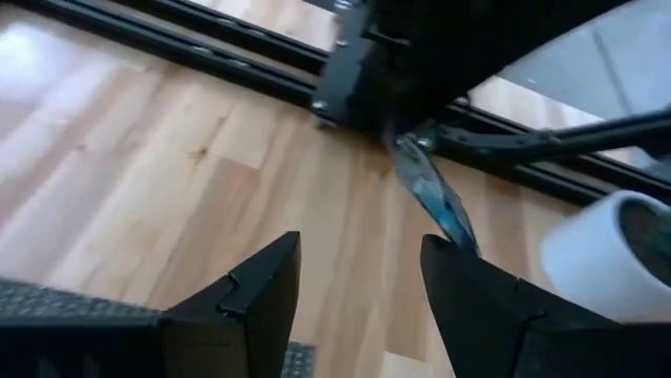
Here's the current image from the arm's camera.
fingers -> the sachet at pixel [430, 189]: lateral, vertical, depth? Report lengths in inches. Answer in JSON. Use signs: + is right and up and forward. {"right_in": 0.7, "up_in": 0.8, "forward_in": 0.1}
